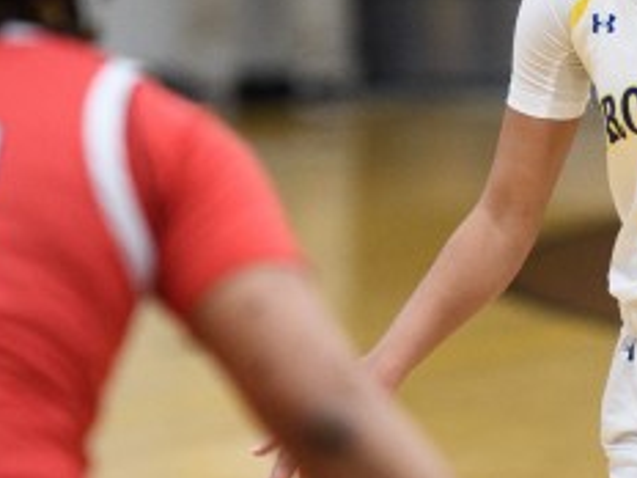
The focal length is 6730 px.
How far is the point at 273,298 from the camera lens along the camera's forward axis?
514 cm

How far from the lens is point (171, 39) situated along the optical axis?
1256 inches

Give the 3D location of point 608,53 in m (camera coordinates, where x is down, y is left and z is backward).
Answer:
(-0.24, -0.37, -8.64)

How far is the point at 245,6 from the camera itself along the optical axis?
32118mm

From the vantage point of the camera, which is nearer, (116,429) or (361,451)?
(361,451)

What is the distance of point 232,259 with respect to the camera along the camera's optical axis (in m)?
5.18

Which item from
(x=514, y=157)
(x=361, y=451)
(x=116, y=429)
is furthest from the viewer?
(x=116, y=429)

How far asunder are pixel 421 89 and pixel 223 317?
27.2 meters

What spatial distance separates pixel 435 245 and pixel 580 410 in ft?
18.2

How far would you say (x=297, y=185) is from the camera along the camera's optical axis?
84.0 feet

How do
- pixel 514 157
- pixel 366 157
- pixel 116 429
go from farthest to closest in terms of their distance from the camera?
pixel 366 157, pixel 116 429, pixel 514 157

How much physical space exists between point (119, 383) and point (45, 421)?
42.2 feet

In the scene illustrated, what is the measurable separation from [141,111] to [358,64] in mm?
27291

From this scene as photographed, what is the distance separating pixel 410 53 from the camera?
32434 mm

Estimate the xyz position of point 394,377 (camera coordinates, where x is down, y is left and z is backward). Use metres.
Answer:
(0.17, -0.09, -8.15)

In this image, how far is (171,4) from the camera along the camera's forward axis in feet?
105

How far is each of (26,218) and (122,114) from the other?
0.14 meters

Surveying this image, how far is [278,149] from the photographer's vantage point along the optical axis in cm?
2804

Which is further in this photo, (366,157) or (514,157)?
(366,157)

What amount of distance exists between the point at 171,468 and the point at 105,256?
10.4 m

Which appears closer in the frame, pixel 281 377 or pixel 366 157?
pixel 281 377

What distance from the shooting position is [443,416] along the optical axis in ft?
55.7

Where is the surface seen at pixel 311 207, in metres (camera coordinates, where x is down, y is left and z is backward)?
(-0.11, 0.02, -24.36)
